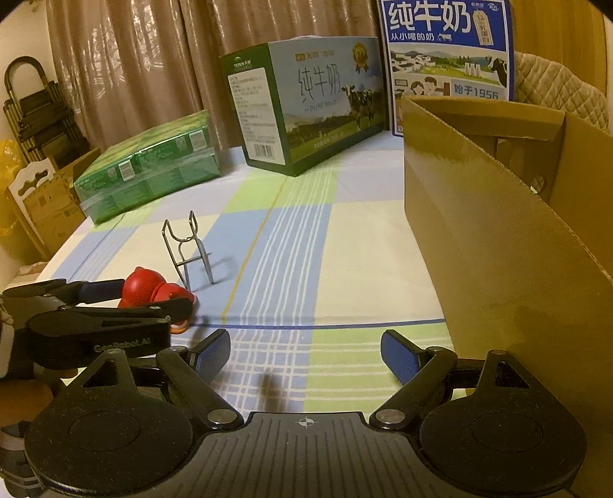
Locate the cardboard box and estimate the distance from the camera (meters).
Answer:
(498, 238), 0.097 meters

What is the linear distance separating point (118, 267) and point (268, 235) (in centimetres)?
20.3

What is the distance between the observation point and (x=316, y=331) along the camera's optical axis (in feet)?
0.675

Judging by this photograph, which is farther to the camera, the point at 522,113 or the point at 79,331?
the point at 522,113

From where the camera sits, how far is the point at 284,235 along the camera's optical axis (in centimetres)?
30.0

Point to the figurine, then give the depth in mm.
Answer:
[148, 287], 219 mm

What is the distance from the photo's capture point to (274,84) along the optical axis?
0.315 metres

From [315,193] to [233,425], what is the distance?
33.1 cm

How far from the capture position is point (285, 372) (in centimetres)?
18.4

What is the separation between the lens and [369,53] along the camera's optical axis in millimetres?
404

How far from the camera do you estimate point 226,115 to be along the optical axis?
121.3 centimetres

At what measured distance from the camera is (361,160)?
417 mm

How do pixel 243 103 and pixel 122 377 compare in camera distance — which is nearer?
pixel 122 377

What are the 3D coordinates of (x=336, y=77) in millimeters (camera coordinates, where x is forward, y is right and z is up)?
(377, 48, 293)

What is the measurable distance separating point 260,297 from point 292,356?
0.215ft

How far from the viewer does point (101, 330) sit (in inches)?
4.61

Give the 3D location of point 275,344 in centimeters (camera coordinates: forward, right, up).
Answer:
(20.2, -2.2, -5.7)

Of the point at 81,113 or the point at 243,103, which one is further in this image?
the point at 81,113

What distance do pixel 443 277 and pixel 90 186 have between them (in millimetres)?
522
